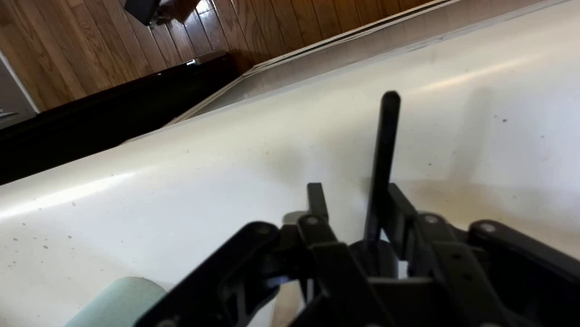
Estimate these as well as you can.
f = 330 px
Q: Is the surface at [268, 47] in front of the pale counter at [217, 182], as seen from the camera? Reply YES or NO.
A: NO
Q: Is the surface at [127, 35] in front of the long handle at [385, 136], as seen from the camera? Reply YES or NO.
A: NO
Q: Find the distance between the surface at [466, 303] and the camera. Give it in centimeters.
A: 7.6 centimeters
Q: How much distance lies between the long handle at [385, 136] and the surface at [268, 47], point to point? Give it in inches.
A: 38.8 inches
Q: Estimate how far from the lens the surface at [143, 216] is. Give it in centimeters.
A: 20.9 centimeters
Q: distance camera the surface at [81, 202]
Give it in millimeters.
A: 213 millimeters
